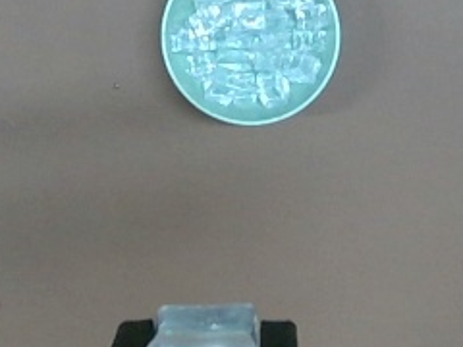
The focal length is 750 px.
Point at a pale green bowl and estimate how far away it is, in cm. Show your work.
Pixel: (251, 35)
Edges: (161, 36), (340, 36)
Span in the image = 340 - 161 = 179 px
Real span: about 13.6 cm
Distance = focal length * real span / span in the image = 750 * 13.6 / 179 = 57.0 cm
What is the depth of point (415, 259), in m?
0.643
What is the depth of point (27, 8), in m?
0.613
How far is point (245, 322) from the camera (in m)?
0.153
